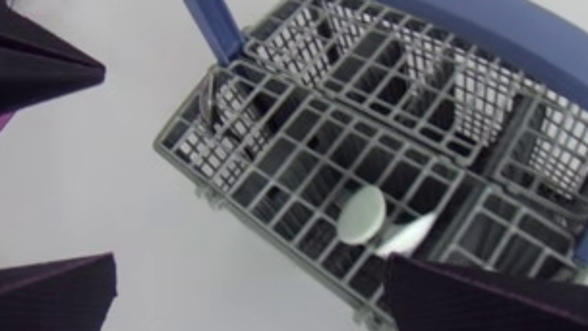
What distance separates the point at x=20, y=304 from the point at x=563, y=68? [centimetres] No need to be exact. Around 12 centimetres.
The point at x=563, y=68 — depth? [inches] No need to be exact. It's about 3 inches away.
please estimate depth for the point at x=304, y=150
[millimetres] 207 millimetres or so.
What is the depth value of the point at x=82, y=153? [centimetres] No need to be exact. I'd say 44 centimetres.
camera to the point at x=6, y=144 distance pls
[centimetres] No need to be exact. That's 50 centimetres.
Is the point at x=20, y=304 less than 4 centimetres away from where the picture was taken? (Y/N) N.
